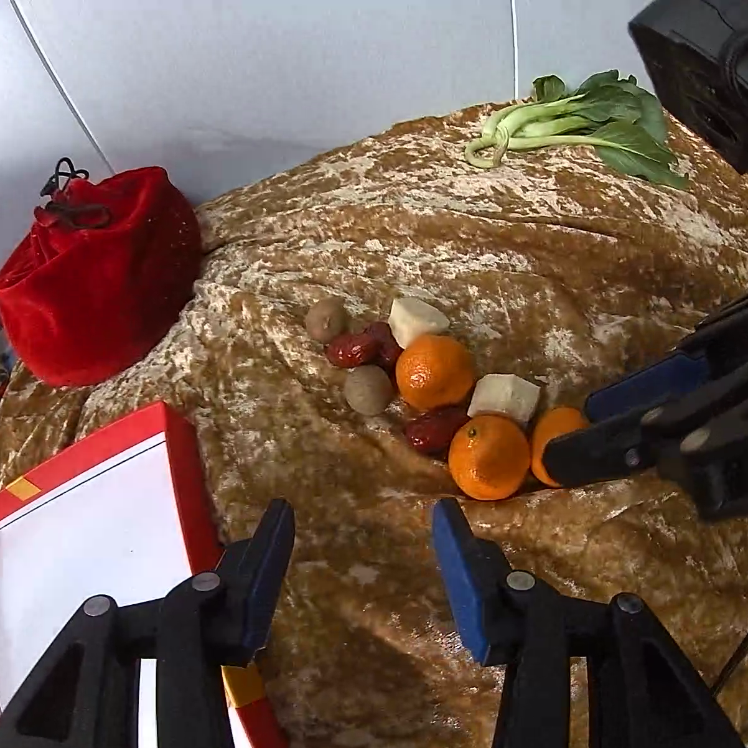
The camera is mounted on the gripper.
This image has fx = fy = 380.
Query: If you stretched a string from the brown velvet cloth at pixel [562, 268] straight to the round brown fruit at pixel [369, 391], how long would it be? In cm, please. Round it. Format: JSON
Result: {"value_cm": 14}
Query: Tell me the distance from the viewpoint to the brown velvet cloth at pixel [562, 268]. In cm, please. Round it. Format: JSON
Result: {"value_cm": 19}
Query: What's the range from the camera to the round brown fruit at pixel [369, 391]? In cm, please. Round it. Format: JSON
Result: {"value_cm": 17}
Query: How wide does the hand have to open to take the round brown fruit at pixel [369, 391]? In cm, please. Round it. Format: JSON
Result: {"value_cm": 2}
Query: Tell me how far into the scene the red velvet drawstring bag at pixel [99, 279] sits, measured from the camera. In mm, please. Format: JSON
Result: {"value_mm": 173}
